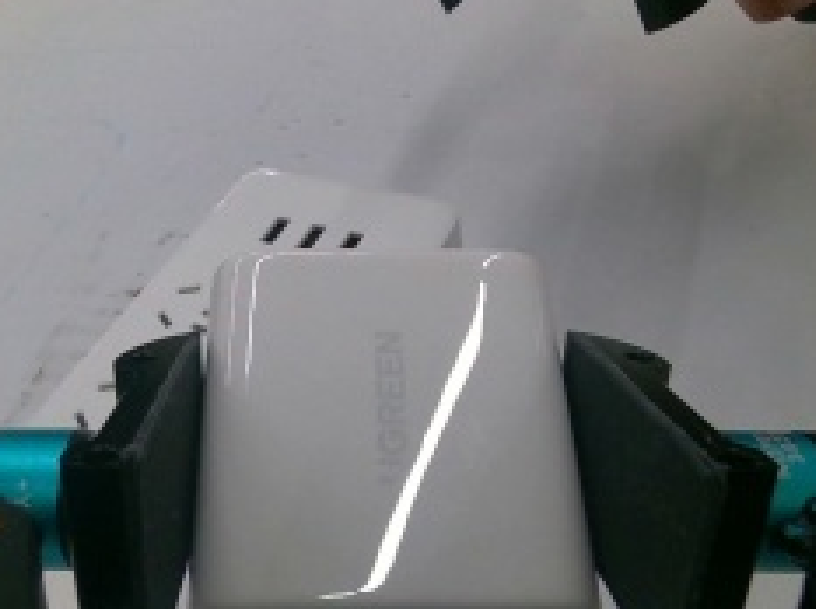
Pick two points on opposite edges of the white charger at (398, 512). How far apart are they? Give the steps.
Actual size ~ 4.0 cm
Edges: (201, 512), (583, 512)
Size in pixels = 583 - 201 = 382 px
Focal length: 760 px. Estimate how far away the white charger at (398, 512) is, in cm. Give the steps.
Depth = focal length * actual size / size in pixels = 760 * 4.0 / 382 = 8.0 cm
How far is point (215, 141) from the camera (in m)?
0.356
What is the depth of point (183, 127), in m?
0.369
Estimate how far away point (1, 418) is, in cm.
26.9
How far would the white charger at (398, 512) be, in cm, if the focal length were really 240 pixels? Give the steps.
Depth = focal length * actual size / size in pixels = 240 * 4.0 / 382 = 2.5 cm
